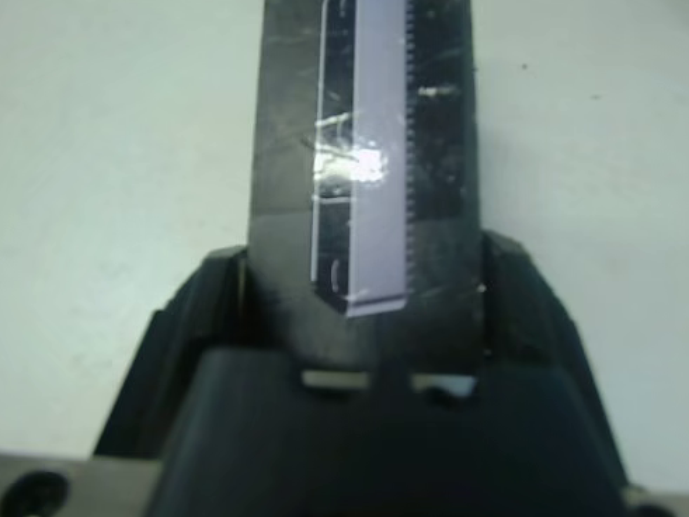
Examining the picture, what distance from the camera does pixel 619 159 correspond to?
15.5 centimetres

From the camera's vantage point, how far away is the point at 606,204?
5.73 inches

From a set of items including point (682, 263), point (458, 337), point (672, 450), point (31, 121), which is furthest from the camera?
point (31, 121)

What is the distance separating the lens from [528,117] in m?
0.17

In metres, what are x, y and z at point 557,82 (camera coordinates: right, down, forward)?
(0.089, -0.074, 0.174)

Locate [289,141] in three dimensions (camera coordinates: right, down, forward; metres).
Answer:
(-0.013, -0.029, 0.104)

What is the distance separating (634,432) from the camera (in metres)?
0.11

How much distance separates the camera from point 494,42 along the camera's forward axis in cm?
18.6

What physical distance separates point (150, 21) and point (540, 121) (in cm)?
17.9

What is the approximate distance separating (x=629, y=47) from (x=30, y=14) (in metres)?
0.28

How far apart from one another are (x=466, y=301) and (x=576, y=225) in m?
0.08

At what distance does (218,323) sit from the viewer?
8.1cm

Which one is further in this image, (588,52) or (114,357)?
(588,52)

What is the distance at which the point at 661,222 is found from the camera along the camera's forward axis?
14.1 cm

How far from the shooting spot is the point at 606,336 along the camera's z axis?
0.12 metres

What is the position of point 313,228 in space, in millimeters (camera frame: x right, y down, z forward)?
(-7, -7, 97)

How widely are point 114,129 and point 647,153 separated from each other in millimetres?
207

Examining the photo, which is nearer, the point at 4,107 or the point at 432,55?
the point at 432,55

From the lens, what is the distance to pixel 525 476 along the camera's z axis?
43mm

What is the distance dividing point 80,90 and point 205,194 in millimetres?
81

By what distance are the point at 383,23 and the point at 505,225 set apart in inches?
2.97

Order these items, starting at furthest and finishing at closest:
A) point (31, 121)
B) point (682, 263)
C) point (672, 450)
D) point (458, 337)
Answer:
point (31, 121), point (682, 263), point (672, 450), point (458, 337)

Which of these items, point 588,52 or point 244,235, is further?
point 588,52
